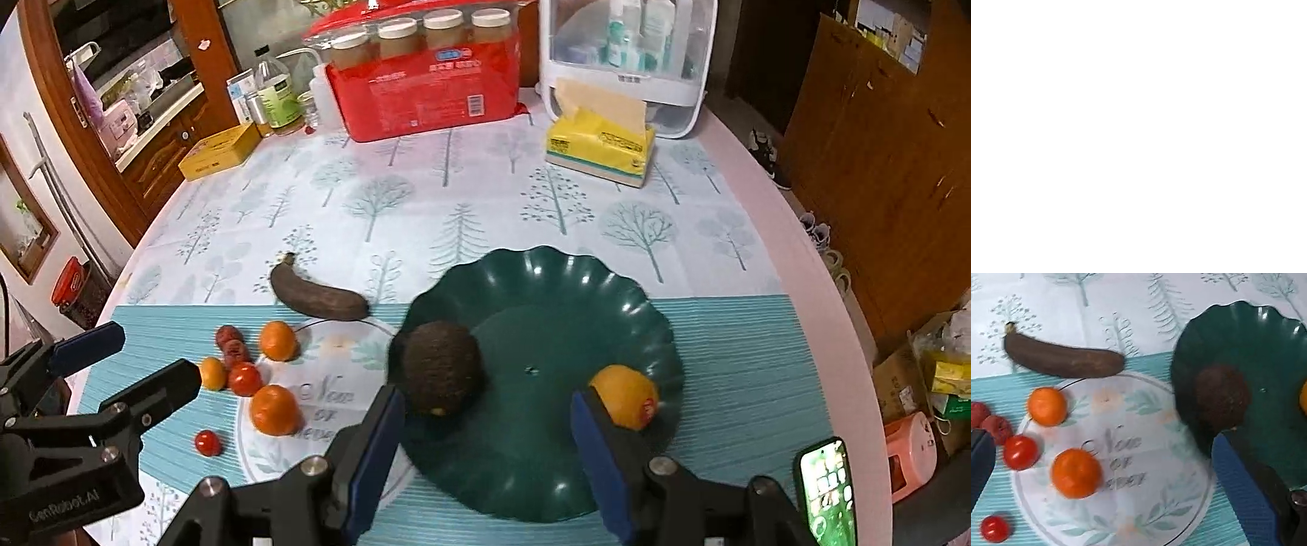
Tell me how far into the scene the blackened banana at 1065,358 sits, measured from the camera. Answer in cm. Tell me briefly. Estimated at 29.7 cm.
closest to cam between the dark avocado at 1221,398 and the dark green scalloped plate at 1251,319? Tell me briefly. The dark avocado, I think.
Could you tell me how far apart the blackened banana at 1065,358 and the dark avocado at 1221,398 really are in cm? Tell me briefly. approx 15.7 cm
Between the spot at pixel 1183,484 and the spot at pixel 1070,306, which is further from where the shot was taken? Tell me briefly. The more distant is the spot at pixel 1070,306.
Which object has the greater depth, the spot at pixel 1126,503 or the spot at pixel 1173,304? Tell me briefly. I think the spot at pixel 1173,304.
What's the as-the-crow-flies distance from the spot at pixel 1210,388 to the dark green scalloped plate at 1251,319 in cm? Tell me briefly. It's about 15.5 cm.
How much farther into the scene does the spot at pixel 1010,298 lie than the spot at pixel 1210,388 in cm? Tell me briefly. The gap is 8.5 cm.
